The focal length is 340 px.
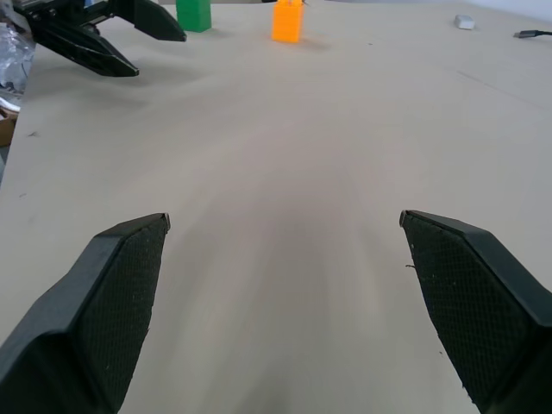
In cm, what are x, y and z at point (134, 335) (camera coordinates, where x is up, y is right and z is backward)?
(-2.9, -3.0, -7.5)

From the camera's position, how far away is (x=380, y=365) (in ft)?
0.35

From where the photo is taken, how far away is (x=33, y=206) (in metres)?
0.16

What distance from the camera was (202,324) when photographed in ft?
0.39

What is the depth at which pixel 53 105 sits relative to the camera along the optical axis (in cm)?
24.2

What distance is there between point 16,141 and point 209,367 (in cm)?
19.2

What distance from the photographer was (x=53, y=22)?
255mm

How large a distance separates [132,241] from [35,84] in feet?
0.87

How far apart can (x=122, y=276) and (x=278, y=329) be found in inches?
2.59

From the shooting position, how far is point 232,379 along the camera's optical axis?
0.345 ft

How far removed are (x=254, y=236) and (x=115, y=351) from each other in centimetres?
9.1

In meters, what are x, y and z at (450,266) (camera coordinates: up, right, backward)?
(-0.014, 0.041, -0.077)

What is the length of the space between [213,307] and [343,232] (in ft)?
0.22

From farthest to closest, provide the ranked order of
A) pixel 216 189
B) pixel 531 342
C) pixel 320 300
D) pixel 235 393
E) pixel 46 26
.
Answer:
1. pixel 46 26
2. pixel 216 189
3. pixel 320 300
4. pixel 235 393
5. pixel 531 342

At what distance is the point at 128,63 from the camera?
27.0 cm

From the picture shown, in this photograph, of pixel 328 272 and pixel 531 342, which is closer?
pixel 531 342

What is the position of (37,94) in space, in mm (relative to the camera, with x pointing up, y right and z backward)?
(83, -174, -253)

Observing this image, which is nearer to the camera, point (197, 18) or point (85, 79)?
point (85, 79)

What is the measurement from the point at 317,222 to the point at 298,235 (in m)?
0.01

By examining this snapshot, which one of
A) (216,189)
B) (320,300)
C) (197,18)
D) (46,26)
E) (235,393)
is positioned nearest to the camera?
(235,393)

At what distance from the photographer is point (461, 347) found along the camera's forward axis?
7.3cm

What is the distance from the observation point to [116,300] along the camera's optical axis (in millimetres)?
68

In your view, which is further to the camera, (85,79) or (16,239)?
(85,79)
